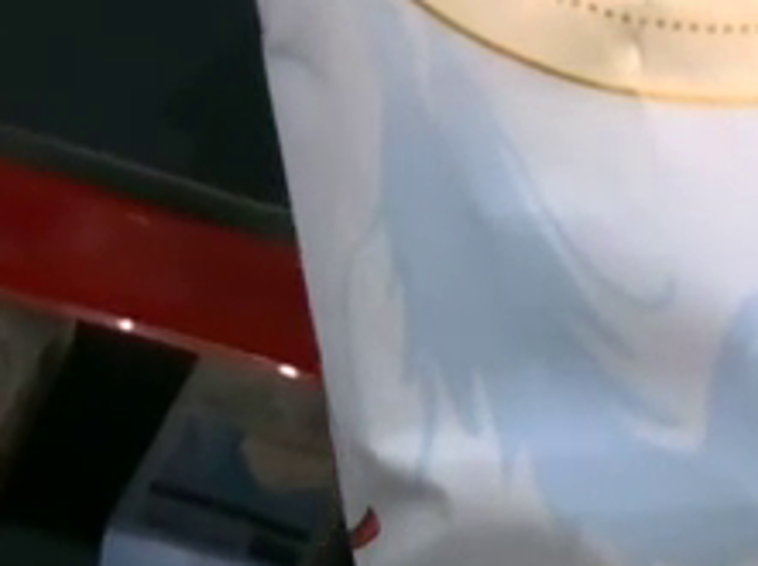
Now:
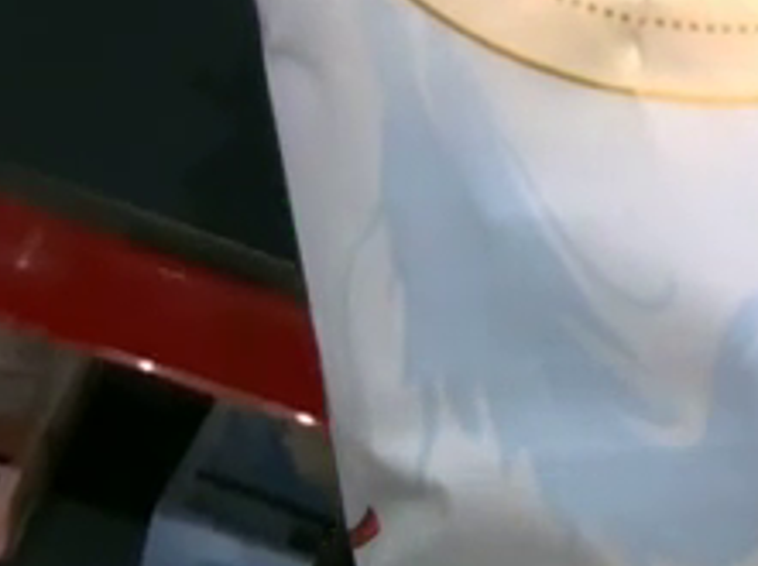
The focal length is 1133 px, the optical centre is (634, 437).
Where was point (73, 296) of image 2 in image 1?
[11, 241]
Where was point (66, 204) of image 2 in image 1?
[0, 142]
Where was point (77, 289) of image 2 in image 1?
[15, 233]
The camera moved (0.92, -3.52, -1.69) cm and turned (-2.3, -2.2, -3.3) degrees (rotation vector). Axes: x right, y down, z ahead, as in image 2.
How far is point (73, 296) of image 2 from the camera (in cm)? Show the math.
Match in image 1: (11, 241)
Lens distortion: small
With the camera's turn undone = (11, 241) rotated by (2.3, 2.2, 3.3) degrees = (75, 164)
Shift in y = 164 − 296 = -132 px
Pixels from centre = 164 − 437 = -273 px
Depth = (focal length × move down − pixels from centre × move ahead) ÷ shift = (1133 × (-3.52) − (-273) × (-1.69)) ÷ (-132) = (-3988.16 − 461.37) ÷ (-132) = -4449.53 ÷ (-132) = 33.7 cm
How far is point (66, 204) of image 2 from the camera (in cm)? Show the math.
Match in image 1: (0, 142)
Lens distortion: small
With the camera's turn undone = (0, 142) rotated by (2.3, 2.2, 3.3) degrees = (68, 65)
Shift in y = 65 − 204 = -139 px
Pixels from centre = 65 − 437 = -372 px
Depth = (focal length × move down − pixels from centre × move ahead) ÷ shift = (1133 × (-3.52) − (-372) × (-1.69)) ÷ (-139) = (-3988.16 − 628.68) ÷ (-139) = -4616.84 ÷ (-139) = 33.2 cm
